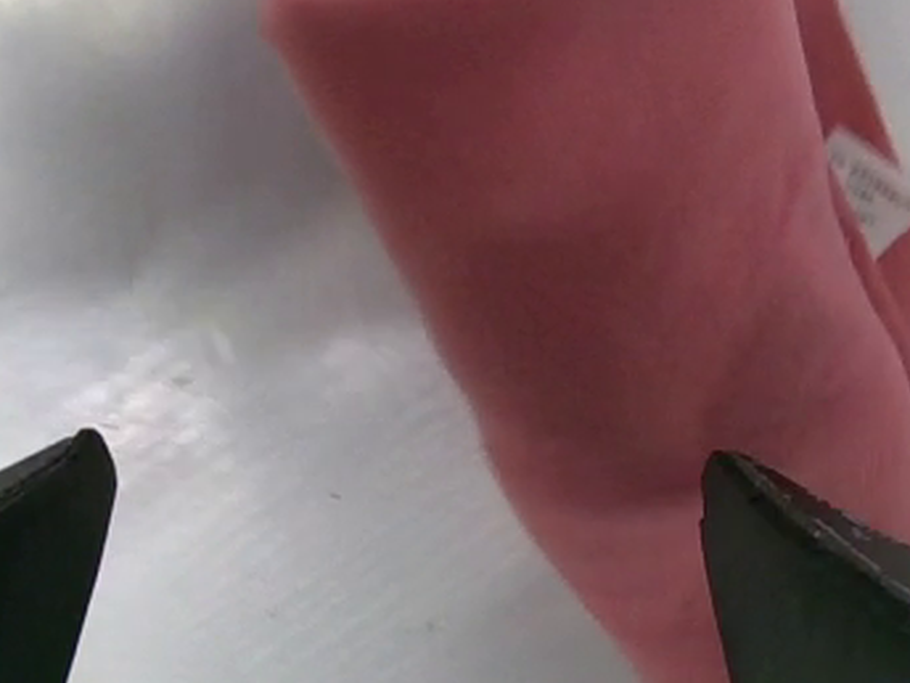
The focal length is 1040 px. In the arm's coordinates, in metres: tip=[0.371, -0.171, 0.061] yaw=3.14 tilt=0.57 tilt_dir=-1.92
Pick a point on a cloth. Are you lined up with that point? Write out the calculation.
Cloth: at (562, 35)
Going straight down, the gripper lands at: (357, 348)
Offset right in the image ≈ 0.021 m
Offset up in the image ≈ 0.060 m
Image right, in the arm's axes = (cos(yaw), sin(yaw)) = (cos(3.14), sin(3.14)) = (-1.000, 0.002)
Image up, in the arm's axes = (-sin(yaw), cos(yaw)) = (-0.002, -1.000)
Move = offset right × image right + offset up × image up = 0.021 × (-1.000, 0.002) + 0.060 × (-0.002, -1.000) = (-0.021, -0.060) m
New position = tip + move = (0.371, -0.171) + (-0.021, -0.060) = (0.350, -0.231) m
Length of the move = √((-0.021)² + (-0.060)²) = 0.064 m
Lined up (within 0.02 m)? 0.064 ≥ 0.02, so no
